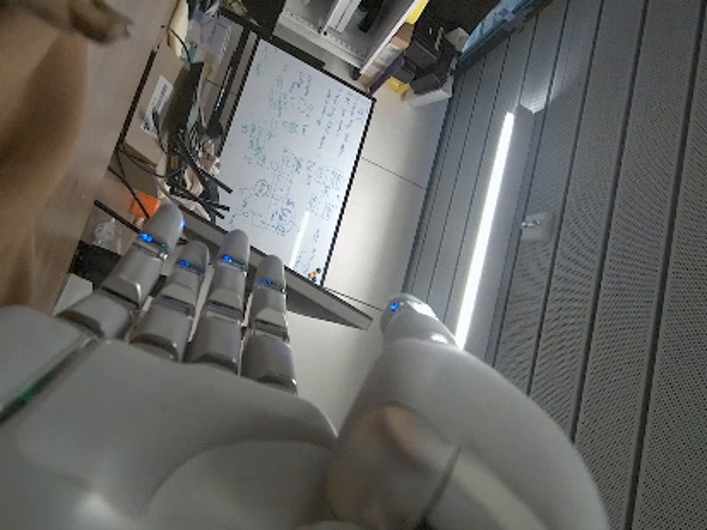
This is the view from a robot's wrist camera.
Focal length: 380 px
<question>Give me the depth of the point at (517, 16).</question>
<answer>Depth: 250 cm.</answer>
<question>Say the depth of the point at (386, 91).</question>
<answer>Roughly 266 cm.</answer>
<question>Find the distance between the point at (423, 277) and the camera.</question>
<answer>246 cm or so.</answer>
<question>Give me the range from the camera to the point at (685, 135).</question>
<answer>It's roughly 152 cm from the lens.</answer>
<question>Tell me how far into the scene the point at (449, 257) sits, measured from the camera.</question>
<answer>233 cm or so.</answer>
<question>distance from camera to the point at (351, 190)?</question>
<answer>The point at (351, 190) sits about 248 cm away.</answer>
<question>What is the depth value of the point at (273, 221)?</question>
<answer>Looks like 201 cm.</answer>
